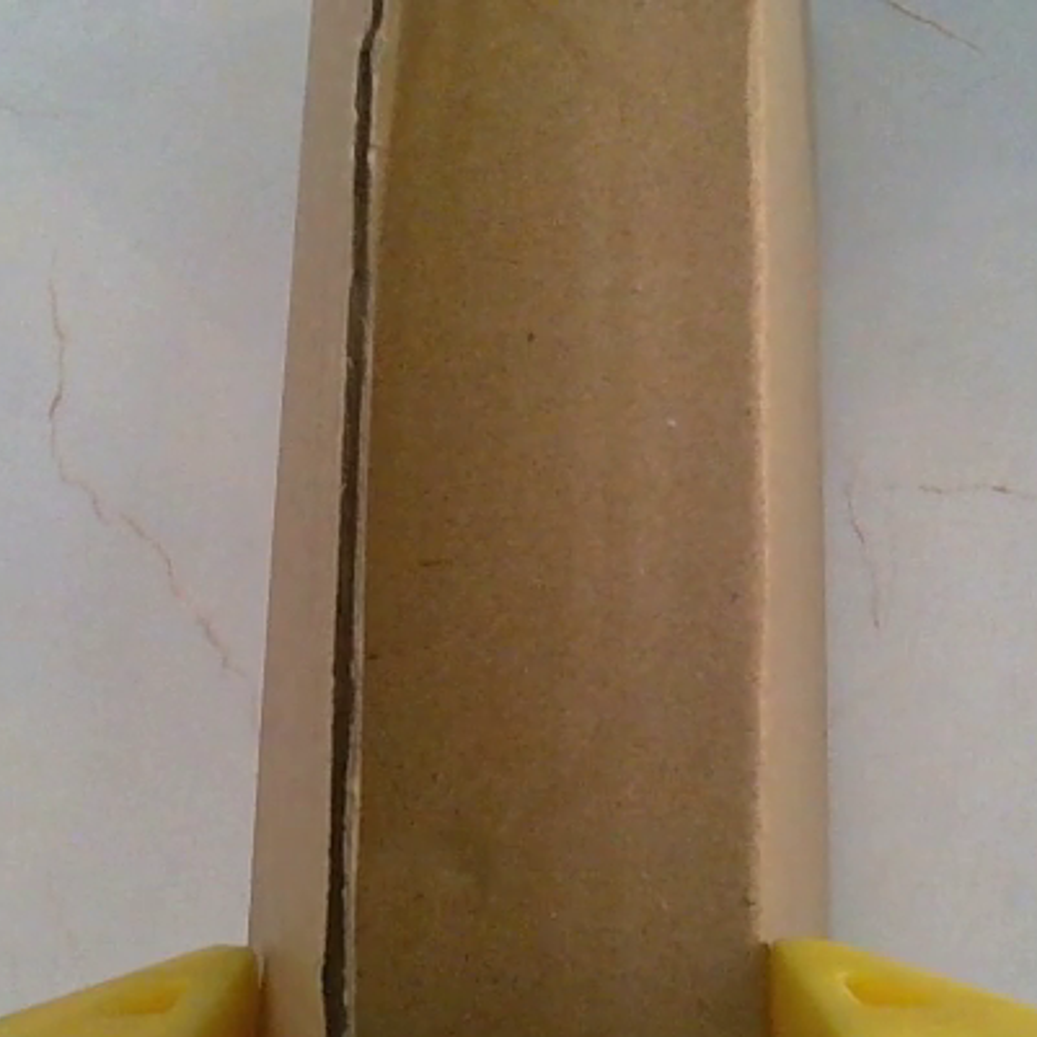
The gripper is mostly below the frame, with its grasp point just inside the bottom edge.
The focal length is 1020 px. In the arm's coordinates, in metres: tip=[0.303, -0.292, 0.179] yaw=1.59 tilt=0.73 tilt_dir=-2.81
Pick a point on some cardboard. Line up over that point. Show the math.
Cardboard: at (539, 828)
Going straight down, the gripper lands at: (515, 997)
Error right in the picture ≈ 0.004 m
Error up in the picture ≈ 0.015 m
Picture right, in the arm's axes = (cos(yaw), sin(yaw)) = (cos(1.59), sin(1.59)) = (-0.019, 1.000)
Picture up, in the arm's axes = (-sin(yaw), cos(yaw)) = (-1.000, -0.019)
Move = error right · picture right + error up · picture up = 0.004 · (-0.019, 1.000) + 0.015 · (-1.000, -0.019) = (-0.015, 0.004) m
New position = tip + move = (0.303, -0.292) + (-0.015, 0.004) = (0.288, -0.288) m
Length of the move = √((-0.015)² + 0.004²) = 0.016 m
Lined up to begin with (within 0.02 m)? 0.016 < 0.02, so yes
